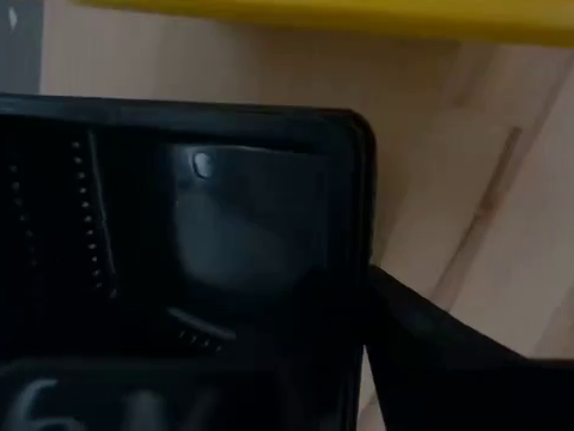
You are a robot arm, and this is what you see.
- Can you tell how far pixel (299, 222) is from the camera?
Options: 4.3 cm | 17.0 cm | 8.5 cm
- 17.0 cm
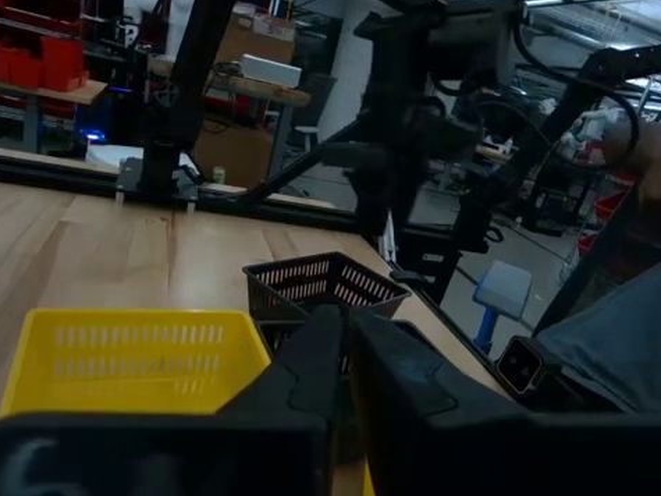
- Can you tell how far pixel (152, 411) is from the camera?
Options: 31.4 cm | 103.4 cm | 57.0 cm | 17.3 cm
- 31.4 cm
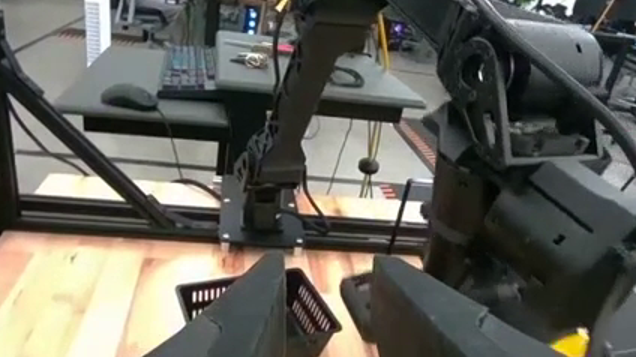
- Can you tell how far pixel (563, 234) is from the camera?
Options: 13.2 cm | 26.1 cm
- 26.1 cm
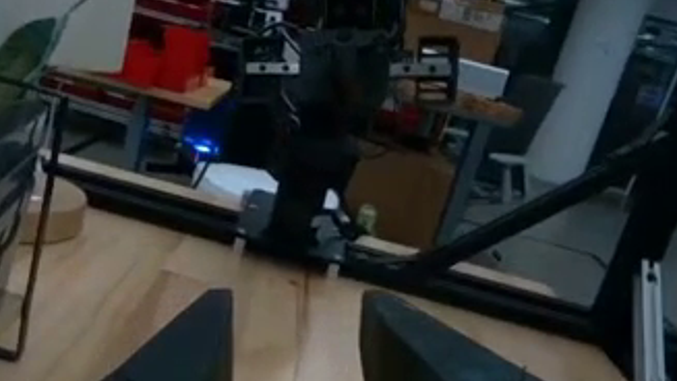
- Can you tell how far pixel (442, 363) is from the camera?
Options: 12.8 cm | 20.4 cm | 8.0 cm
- 8.0 cm
